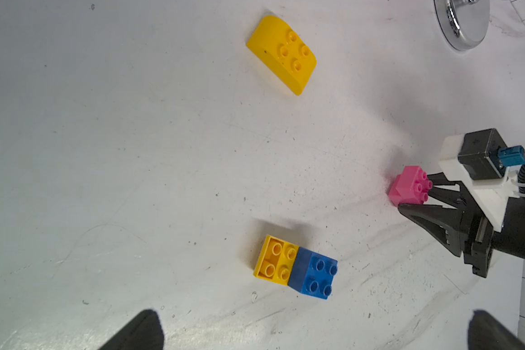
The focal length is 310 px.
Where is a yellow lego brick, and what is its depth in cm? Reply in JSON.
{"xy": [276, 44], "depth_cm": 25.8}
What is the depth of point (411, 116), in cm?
42.0
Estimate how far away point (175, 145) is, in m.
0.221
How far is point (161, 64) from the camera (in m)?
0.215
